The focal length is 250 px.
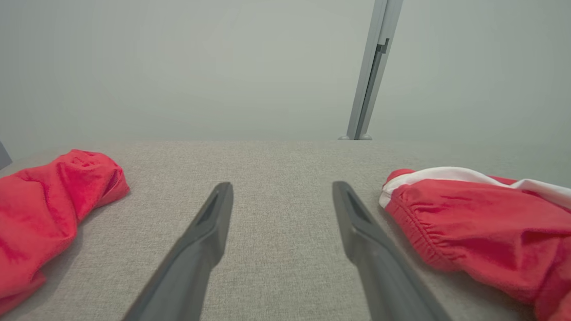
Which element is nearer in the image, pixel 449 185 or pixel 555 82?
pixel 449 185

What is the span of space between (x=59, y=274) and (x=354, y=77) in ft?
2.209

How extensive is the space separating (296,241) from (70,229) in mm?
191

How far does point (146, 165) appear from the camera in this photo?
32.2cm

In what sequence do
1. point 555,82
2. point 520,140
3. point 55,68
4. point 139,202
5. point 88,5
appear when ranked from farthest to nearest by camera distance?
1. point 520,140
2. point 555,82
3. point 55,68
4. point 88,5
5. point 139,202

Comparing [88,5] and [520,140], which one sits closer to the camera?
[88,5]

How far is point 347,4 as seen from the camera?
58.0 centimetres

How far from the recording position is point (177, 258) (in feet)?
0.216

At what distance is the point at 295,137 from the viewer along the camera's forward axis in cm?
73.3

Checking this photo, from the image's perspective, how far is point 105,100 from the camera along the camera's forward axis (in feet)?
2.035

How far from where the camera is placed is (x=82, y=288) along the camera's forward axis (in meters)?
0.176

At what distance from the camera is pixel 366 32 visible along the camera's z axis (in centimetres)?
61.5

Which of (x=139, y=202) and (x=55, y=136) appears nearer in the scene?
(x=139, y=202)

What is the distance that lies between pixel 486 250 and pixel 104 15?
0.743m

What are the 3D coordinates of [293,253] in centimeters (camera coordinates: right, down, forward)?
(0.7, 7.9, 21.1)

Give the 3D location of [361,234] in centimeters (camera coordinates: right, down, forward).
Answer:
(2.4, 2.4, 7.8)

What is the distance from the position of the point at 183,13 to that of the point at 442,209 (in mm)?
612

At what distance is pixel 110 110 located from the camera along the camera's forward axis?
63.4 cm

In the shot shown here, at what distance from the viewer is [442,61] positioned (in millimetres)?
673

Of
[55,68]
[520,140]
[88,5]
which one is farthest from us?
[520,140]

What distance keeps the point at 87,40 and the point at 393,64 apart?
2.411 ft

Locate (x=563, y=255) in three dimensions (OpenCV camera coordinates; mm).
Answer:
(194, 66, 158)

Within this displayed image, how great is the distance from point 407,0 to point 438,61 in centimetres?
18.2
